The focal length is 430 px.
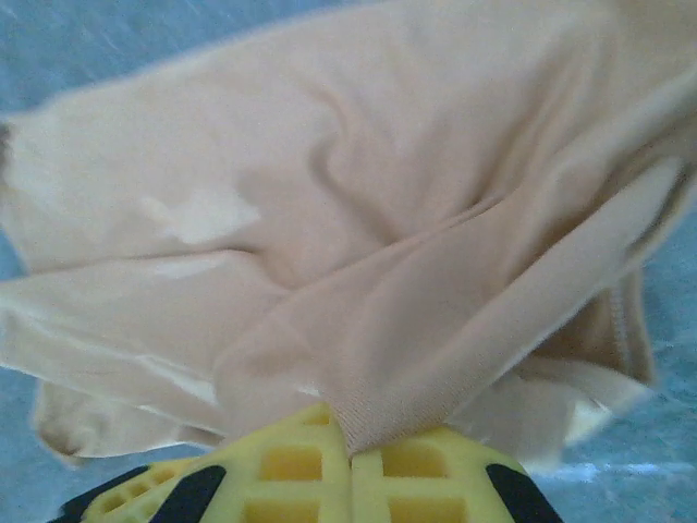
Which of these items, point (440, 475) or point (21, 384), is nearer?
point (440, 475)

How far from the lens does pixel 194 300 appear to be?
0.286m

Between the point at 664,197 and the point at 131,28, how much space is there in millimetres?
340

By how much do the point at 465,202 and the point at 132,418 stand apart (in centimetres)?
30.5

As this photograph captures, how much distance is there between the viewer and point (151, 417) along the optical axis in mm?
320

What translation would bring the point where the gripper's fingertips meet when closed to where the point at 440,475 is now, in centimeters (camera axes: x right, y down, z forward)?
(1.4, 0.1, -2.2)

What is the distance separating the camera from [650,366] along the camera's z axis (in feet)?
0.564

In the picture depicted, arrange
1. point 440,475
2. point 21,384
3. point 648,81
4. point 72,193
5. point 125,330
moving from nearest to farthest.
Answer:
point 440,475
point 648,81
point 125,330
point 72,193
point 21,384

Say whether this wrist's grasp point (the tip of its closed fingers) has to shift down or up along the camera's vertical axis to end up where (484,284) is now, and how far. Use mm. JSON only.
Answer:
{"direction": "up", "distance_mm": 24}

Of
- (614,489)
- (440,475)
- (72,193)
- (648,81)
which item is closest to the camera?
(440,475)

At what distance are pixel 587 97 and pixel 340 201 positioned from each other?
0.124 m

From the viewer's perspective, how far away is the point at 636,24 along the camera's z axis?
0.164 m

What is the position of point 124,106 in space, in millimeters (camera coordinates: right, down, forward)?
(-168, -112, 311)

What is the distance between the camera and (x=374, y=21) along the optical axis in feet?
0.704

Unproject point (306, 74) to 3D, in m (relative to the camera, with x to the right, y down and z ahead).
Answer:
(-0.026, -0.102, 0.236)

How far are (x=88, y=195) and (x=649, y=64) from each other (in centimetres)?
37.3

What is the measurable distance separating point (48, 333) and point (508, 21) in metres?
0.412

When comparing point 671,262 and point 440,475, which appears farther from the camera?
point 671,262

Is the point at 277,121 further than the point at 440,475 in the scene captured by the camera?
Yes

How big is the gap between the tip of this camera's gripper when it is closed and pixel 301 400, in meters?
0.143

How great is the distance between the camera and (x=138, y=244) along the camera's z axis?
1.033 ft

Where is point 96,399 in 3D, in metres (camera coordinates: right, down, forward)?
(-0.216, 0.119, 0.356)

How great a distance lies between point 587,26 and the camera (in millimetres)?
172

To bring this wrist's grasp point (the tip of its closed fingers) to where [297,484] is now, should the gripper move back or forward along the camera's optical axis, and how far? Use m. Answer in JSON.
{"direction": "back", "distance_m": 0.035}

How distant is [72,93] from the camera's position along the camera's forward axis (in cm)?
34.0

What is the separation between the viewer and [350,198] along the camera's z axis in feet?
0.758

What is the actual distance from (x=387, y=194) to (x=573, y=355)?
114 mm
